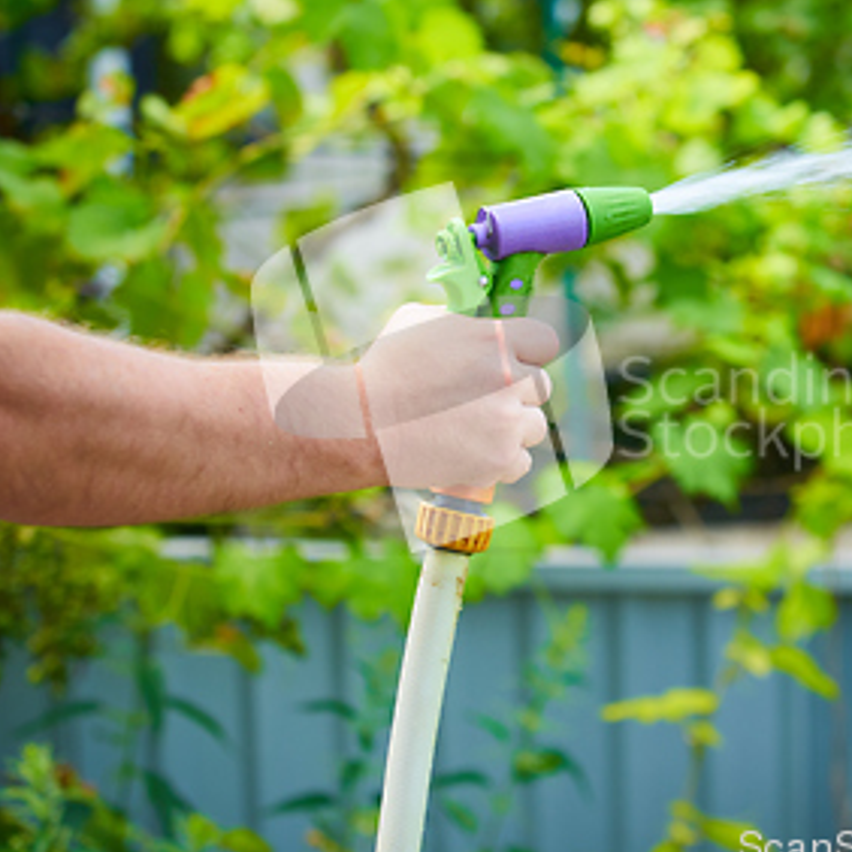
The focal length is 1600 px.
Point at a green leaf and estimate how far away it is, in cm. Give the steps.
Location: (663, 705)
Opposite edges: (602, 714), (717, 699)
Apparent size = √((717 − 602)² + (714 − 699)²) = 116 px
Actual size ≈ 9.0 cm
Distance from the camera = focal length × actual size / apparent size = 1600 × 9.0 / 116 = 124.1 cm
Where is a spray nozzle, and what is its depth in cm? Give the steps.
Location: (527, 243)
Opposite edges: (433, 279), (645, 191)
Apparent size = √((645 − 433)² + (279 − 191)²) = 230 px
Actual size ≈ 10.9 cm
Distance from the camera = focal length × actual size / apparent size = 1600 × 10.9 / 230 = 75.8 cm
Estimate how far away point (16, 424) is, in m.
0.71
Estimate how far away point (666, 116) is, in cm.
127.4
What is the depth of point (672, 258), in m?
1.27
